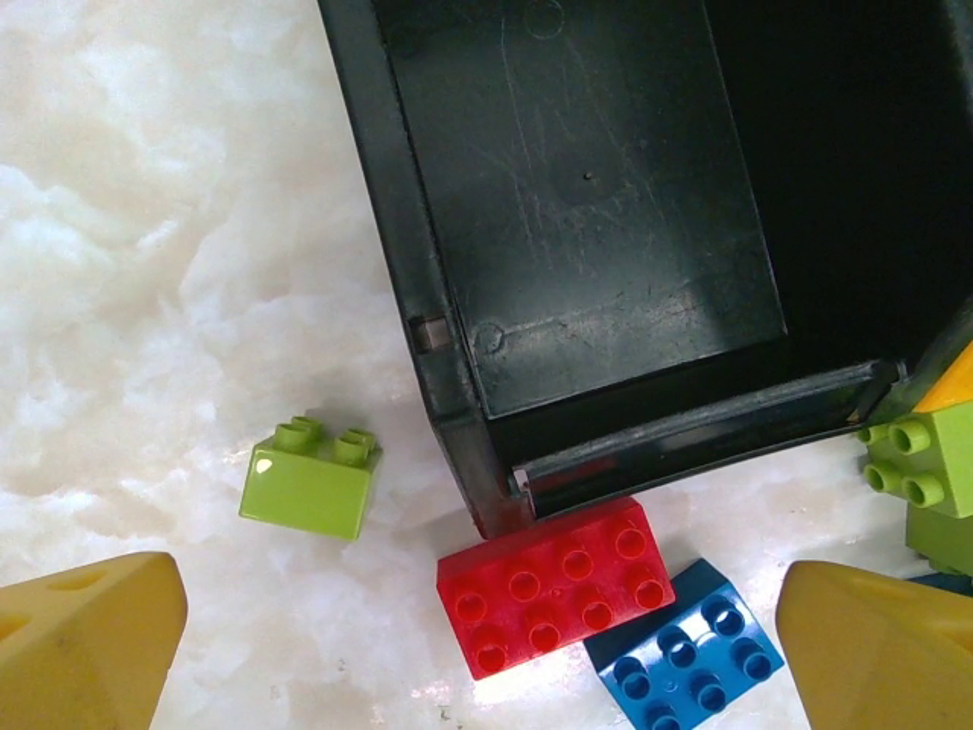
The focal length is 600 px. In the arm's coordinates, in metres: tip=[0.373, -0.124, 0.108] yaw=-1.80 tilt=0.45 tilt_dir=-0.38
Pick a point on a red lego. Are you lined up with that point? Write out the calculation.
Red lego: pixel (525, 593)
Going straight down, the gripper lands at: (467, 519)
Offset right in the image ~ 0.017 m
Offset up in the image ~ -0.031 m
Image right, in the arm's axes = (cos(yaw), sin(yaw)) = (cos(-1.80), sin(-1.80)) = (-0.227, -0.974)
Image up, in the arm's axes = (-sin(yaw), cos(yaw)) = (0.974, -0.227)
Move = offset right * image right + offset up * image up = 0.017 * (-0.227, -0.974) + (-0.031) * (0.974, -0.227) = (-0.034, -0.010) m
Goal = tip + move = (0.373, -0.124) + (-0.034, -0.010) = (0.339, -0.134) m
Length of the move = sqrt((-0.034)**2 + (-0.010)**2) = 0.035 m
Lined up (within 0.02 m)? 0.035 >= 0.02, so no
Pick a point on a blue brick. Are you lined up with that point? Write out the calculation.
Blue brick: pixel (674, 665)
Going straight down, the gripper lands at: (467, 519)
Offset right in the image ~ 0.061 m
Offset up in the image ~ -0.051 m
Image right, in the arm's axes = (cos(yaw), sin(yaw)) = (cos(-1.80), sin(-1.80)) = (-0.227, -0.974)
Image up, in the arm's axes = (-sin(yaw), cos(yaw)) = (0.974, -0.227)
Move = offset right * image right + offset up * image up = 0.061 * (-0.227, -0.974) + (-0.051) * (0.974, -0.227) = (-0.064, -0.048) m
Goal = tip + move = (0.373, -0.124) + (-0.064, -0.048) = (0.309, -0.172) m
Length of the move = sqrt((-0.064)**2 + (-0.048)**2) = 0.080 m
Lined up (within 0.02 m)? 0.080 >= 0.02, so no
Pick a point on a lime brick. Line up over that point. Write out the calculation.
Lime brick: pixel (309, 478)
Going straight down, the gripper lands at: (467, 519)
Offset right in the image ~ -0.040 m
Offset up in the image ~ 0.005 m
Image right, in the arm's axes = (cos(yaw), sin(yaw)) = (cos(-1.80), sin(-1.80)) = (-0.227, -0.974)
Image up, in the arm's axes = (-sin(yaw), cos(yaw)) = (0.974, -0.227)
Move = offset right * image right + offset up * image up = -0.040 * (-0.227, -0.974) + 0.005 * (0.974, -0.227) = (0.014, 0.038) m
Goal = tip + move = (0.373, -0.124) + (0.014, 0.038) = (0.387, -0.086) m
Length of the move = sqrt(0.014**2 + 0.038**2) = 0.040 m
Lined up already (within 0.02 m)? 0.040 >= 0.02, so no
